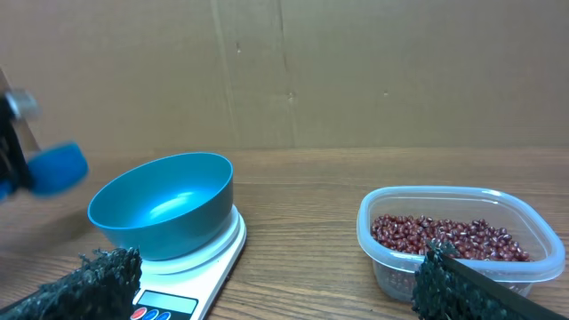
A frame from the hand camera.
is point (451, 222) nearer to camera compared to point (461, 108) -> yes
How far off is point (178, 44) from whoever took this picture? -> roughly 62.1cm
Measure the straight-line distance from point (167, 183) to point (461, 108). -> roughly 52.9cm
